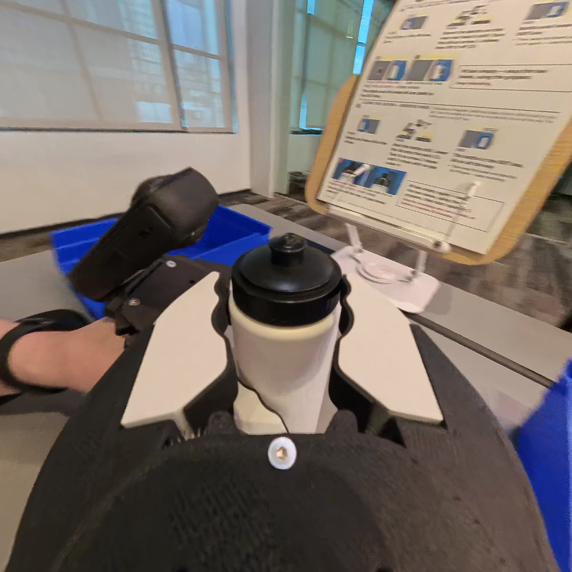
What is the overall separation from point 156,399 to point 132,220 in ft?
0.260

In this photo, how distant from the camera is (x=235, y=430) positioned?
0.057 meters

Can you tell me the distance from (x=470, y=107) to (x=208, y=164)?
10.604 feet

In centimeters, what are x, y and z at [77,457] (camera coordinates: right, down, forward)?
(-4.6, 3.8, 5.3)

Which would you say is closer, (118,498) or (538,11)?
(118,498)

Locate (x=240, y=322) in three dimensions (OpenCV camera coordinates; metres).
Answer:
(-0.025, 0.020, 0.133)

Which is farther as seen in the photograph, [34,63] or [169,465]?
[34,63]

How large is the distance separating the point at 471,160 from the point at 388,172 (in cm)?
10.7

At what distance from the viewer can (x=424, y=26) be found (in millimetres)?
357

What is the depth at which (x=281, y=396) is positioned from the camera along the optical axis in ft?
0.506

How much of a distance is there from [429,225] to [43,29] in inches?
118.35

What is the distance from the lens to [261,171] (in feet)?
11.161

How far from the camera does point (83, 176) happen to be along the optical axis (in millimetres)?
2189

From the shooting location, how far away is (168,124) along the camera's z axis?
257.8 centimetres

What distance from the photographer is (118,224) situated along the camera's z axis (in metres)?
0.110

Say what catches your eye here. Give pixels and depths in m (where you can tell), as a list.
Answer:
- document stand (402, 287): 0.494 m
- black lid (284, 287): 0.119 m
- white bottle (281, 365): 0.137 m
- blue bin (235, 235)

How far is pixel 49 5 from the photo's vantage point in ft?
5.665

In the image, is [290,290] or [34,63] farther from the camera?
[34,63]
